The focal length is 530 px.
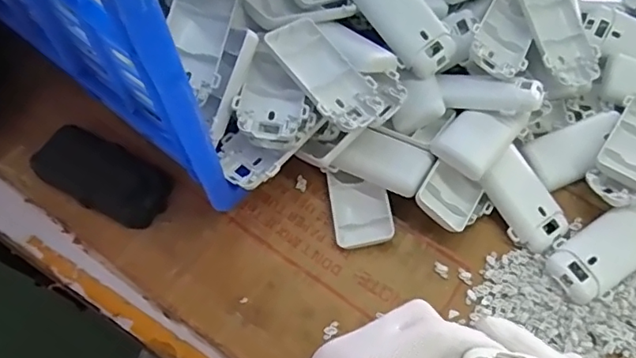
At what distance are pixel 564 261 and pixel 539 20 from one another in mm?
198

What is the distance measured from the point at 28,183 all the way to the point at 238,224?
0.585 feet

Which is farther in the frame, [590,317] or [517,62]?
[517,62]

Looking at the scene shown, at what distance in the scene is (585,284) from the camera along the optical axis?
372 mm

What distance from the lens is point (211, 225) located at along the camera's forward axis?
0.432 meters

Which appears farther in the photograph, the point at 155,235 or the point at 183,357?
the point at 155,235

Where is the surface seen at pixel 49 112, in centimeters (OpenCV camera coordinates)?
(-23.1, -5.7, 47.4)

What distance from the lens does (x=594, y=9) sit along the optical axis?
460 millimetres

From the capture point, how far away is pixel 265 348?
385mm

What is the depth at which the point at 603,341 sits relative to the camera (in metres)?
0.368

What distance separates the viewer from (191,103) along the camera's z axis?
0.300 m

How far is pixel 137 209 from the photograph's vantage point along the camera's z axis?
0.424 m

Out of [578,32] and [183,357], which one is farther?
[578,32]

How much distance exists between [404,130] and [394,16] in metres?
0.091

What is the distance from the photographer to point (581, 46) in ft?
1.440

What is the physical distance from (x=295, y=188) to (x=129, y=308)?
155 millimetres

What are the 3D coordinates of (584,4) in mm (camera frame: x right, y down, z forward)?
(239, -157, 466)

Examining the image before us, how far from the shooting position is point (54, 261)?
42.7cm

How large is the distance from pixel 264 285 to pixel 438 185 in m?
0.154

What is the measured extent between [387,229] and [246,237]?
11.2cm

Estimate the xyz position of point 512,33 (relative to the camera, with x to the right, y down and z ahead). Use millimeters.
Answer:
(161, -121, 434)
